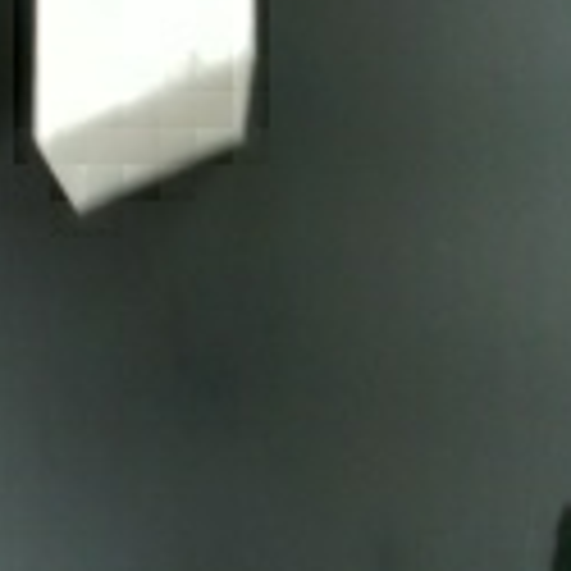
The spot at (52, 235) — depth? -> approx. 140 mm
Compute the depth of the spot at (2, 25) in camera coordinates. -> approx. 140 mm
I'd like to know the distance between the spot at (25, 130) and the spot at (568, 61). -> approx. 112 mm
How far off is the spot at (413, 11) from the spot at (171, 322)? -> approx. 62 mm
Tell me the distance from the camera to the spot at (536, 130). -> approx. 154 mm
